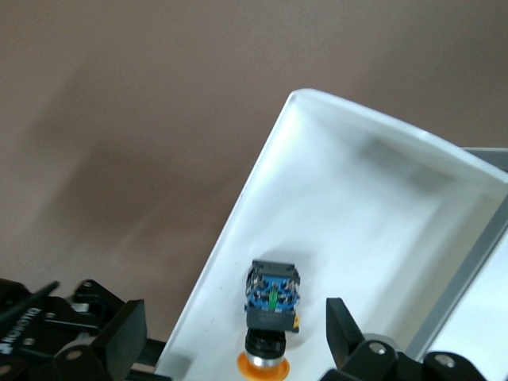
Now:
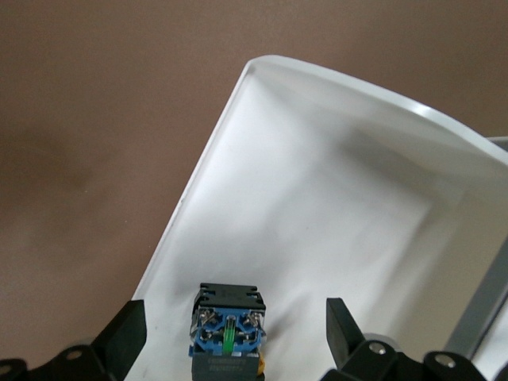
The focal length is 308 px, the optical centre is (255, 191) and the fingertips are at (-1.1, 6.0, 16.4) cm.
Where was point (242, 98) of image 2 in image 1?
[286, 119]
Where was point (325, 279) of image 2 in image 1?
[349, 259]
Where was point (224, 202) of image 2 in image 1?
[272, 200]
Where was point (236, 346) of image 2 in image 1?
[278, 305]
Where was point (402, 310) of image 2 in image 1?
[415, 289]
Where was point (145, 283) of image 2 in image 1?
[216, 257]
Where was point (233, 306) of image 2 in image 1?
[277, 275]
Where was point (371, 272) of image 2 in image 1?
[389, 254]
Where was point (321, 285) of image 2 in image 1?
[346, 263]
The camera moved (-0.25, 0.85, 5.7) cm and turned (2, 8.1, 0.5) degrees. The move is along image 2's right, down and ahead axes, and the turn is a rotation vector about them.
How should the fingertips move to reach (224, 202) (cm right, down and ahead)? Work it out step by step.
In image 1: (272, 200)
Lens distortion: small
With the camera's turn undone = (272, 200) rotated by (-2, -8.1, -0.5) degrees = (228, 211)
Disparity in y = 211 - 202 = 9 px, too small to triangulate
Depth by eye ≈ 16.8 cm
Right of the camera = (x - centre x) * depth / focal length = (224 - 255) * 16.8 / 308 = -1.7 cm
Down from the camera = (y - centre y) * depth / focal length = (202 - 191) * 16.8 / 308 = 0.6 cm
Offset = (right, down, depth) - fingertips = (-1.7, 0.6, 16.8) - (-1.1, 6.0, 16.4) = (-0.6, -5.4, 0.4) cm
Would closing now pinch that exact spot? no
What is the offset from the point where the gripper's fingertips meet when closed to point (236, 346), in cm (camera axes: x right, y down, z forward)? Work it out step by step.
In image 1: (278, 305)
Lens distortion: small
With the camera's turn undone = (278, 305) rotated by (-2, -8.1, -0.5) degrees = (235, 317)
Disparity in y = 317 - 346 = -29 px
Pixels from centre = 317 - 191 = 126 px
Depth = (focal length * move down - pixels from centre * move ahead) / disparity = (308 * 0.85 - 126 * 5.7) / (-29) = (261.8 - 718.2) / (-29) = -456.4 / (-29) = 15.7 cm
Right of the camera = (x - centre x) * depth / focal length = (236 - 255) * 15.7 / 308 = -1.0 cm
Down from the camera = (y - centre y) * depth / focal length = (346 - 191) * 15.7 / 308 = 7.9 cm
Offset = (right, down, depth) - fingertips = (-1.0, 7.9, 15.7) - (-1.1, 6.0, 16.4) = (0.1, 1.9, -0.7) cm
Would closing now pinch that exact spot? no
